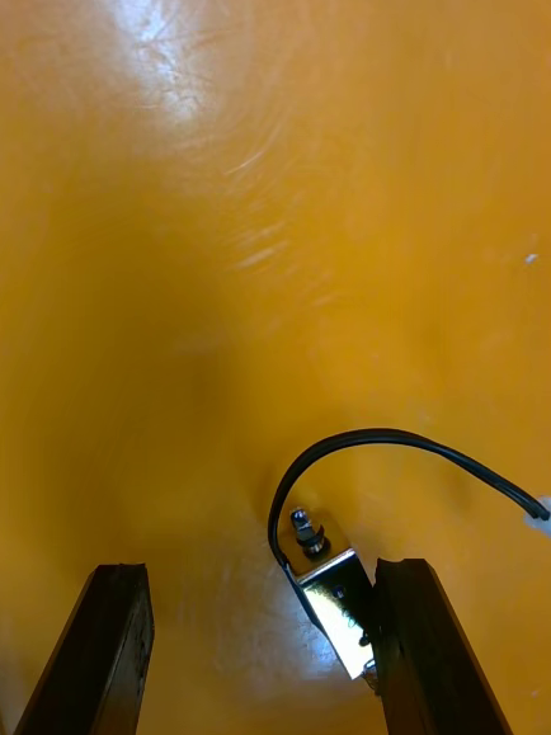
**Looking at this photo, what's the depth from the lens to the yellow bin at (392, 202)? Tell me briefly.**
Around 0.098 m.

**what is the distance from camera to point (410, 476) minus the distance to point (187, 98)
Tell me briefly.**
Roughly 0.035 m.

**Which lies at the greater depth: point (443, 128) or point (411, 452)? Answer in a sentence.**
Point (411, 452) is further.

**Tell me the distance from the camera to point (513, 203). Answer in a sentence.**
I'd say 0.104 m.

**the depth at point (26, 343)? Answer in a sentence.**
Its depth is about 0.090 m.

